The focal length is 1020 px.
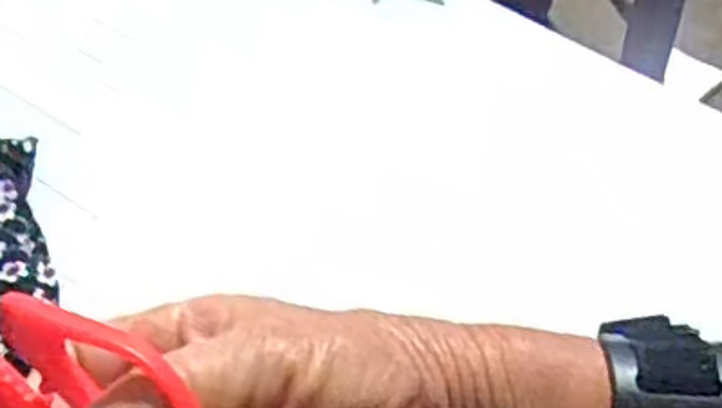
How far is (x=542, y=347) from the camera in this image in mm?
290

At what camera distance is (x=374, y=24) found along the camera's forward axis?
1.561 ft

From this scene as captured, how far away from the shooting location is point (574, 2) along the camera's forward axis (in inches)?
46.74

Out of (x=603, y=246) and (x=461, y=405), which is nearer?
(x=461, y=405)

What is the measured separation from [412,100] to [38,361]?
0.27m

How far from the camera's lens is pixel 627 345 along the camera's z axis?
0.967 ft

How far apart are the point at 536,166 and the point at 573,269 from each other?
0.192 ft

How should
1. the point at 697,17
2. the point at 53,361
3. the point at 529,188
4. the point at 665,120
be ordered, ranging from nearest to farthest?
the point at 53,361
the point at 665,120
the point at 529,188
the point at 697,17

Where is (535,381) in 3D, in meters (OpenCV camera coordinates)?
(0.048, 0.049, 0.282)

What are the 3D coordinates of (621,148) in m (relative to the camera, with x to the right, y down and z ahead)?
(0.115, -0.024, 0.459)

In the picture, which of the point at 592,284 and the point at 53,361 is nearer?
the point at 53,361

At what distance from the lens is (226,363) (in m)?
0.26

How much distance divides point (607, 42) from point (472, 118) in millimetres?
822

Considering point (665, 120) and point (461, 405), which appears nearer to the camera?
point (461, 405)

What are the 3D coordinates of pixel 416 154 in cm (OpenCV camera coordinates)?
(2.7, -2.4, 50.5)

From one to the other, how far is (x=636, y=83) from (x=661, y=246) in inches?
3.19

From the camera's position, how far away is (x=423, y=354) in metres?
0.28

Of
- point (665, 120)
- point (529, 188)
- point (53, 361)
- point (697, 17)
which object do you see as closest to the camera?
point (53, 361)

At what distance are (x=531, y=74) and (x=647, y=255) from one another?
102mm

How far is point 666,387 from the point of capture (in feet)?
0.92

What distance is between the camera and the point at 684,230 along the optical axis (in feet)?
1.54

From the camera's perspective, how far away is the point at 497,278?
517mm

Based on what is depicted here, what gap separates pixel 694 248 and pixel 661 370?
0.652 ft
